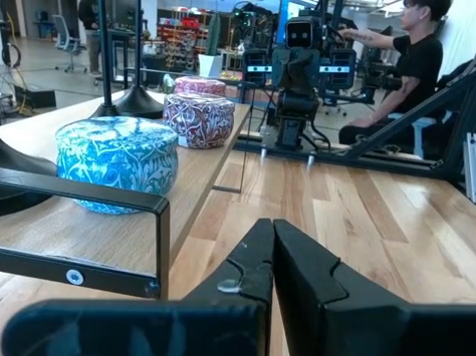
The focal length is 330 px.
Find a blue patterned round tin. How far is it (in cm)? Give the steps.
Location: (117, 153)
Endpoints: (56, 141), (176, 160)
Span in the image = √((176 - 56)² + (160 - 141)²) = 121 px
True span ≈ 6.4 cm
Distance from the camera = focal length × true span / span in the image = 330 × 6.4 / 121 = 17.5 cm
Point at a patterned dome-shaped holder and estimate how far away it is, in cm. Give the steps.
Location: (198, 113)
Endpoints: (164, 118), (233, 123)
Span in the image = √((233 - 164)² + (123 - 118)²) = 69 px
True span ≈ 5.9 cm
Distance from the camera = focal length × true span / span in the image = 330 × 5.9 / 69 = 28.2 cm
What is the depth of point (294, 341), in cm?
7.9
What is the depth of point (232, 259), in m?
0.077
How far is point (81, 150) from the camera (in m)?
0.165
